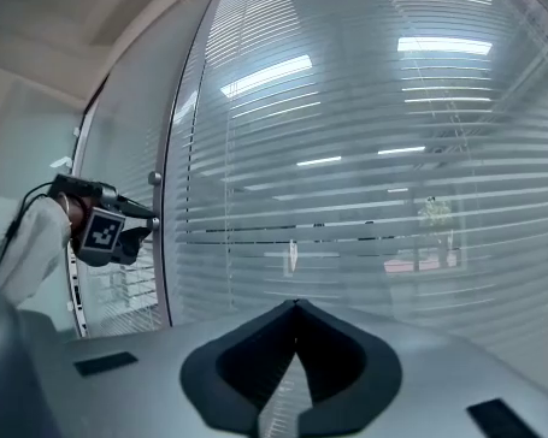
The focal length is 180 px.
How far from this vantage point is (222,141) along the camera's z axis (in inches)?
12.40

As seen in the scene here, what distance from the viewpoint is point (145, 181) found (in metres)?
0.42

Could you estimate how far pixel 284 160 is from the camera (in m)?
0.26

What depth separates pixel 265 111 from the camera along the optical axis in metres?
0.28

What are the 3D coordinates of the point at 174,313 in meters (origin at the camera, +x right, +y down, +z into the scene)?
(-0.218, 0.202, 0.348)

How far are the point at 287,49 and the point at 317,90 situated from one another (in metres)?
0.13

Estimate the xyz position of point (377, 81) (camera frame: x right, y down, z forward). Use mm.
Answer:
(149, -206, 203)

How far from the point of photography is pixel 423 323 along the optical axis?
17.0 cm

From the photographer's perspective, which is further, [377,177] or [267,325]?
[377,177]

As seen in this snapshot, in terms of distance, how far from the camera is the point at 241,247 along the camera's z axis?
0.28 m

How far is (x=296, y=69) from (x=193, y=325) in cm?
51.1

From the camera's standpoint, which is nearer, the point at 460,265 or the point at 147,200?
the point at 460,265

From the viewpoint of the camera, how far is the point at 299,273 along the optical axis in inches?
9.58

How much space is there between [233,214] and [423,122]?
0.31 metres

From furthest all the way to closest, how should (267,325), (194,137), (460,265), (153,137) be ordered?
1. (153,137)
2. (194,137)
3. (460,265)
4. (267,325)

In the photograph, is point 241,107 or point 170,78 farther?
point 170,78

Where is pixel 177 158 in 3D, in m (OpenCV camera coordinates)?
(-0.209, -0.129, 0.362)

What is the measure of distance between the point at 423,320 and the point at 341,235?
15.9 cm

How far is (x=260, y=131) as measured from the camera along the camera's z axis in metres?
0.28

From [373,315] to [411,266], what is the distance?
7.7cm

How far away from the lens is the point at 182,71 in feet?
1.28

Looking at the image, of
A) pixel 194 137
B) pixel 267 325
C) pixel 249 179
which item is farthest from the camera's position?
pixel 194 137

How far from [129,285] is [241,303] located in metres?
0.40
